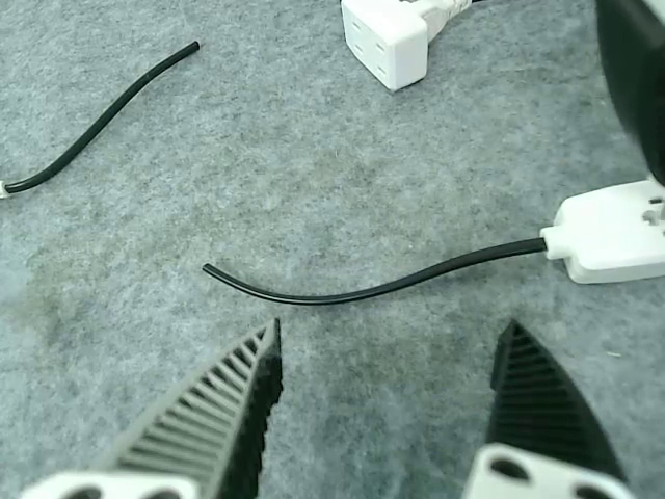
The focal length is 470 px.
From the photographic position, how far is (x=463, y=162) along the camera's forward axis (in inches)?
7.72

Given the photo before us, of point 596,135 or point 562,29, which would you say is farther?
point 562,29

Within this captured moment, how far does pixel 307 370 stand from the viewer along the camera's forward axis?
16.8cm

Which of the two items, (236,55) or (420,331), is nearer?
(420,331)

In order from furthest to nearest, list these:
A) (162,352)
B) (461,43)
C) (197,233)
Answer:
(461,43) > (197,233) > (162,352)

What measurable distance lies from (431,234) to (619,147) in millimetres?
82

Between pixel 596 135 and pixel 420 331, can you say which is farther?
pixel 596 135

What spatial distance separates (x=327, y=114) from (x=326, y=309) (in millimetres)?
97

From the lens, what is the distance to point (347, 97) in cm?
22.5

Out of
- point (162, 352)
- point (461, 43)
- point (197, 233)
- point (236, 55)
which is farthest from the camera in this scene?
point (236, 55)

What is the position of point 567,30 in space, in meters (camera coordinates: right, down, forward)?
(0.110, -0.102, 0.219)

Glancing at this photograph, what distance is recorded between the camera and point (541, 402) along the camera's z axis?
0.285 ft

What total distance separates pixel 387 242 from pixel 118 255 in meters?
0.12

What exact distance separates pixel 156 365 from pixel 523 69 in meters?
0.20

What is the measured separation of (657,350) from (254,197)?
6.30 inches

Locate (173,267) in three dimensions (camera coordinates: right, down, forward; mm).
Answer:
(-66, 7, 198)

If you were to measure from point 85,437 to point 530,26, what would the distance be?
259 mm

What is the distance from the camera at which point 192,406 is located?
0.295 ft

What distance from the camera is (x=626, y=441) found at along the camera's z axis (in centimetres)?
14.1

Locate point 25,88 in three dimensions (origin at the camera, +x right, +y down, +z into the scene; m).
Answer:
(-0.178, -0.095, 0.274)

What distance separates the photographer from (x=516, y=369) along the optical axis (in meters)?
0.10

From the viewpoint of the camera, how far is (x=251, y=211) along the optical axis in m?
0.20

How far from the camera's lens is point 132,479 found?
70 mm
